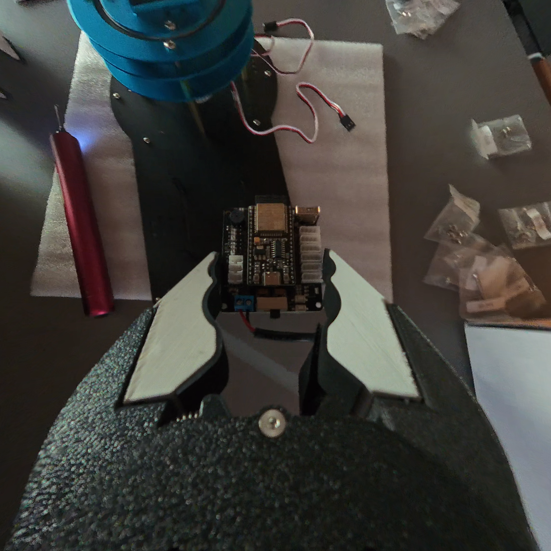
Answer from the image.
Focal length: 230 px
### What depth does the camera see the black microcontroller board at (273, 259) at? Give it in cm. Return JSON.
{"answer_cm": 12.8}

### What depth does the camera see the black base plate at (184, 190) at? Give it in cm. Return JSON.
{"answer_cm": 20.7}

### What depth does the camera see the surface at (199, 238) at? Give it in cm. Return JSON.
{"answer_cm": 20.0}

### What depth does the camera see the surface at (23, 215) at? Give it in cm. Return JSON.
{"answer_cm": 21.1}

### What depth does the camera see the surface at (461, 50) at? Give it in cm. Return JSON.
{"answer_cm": 25.5}

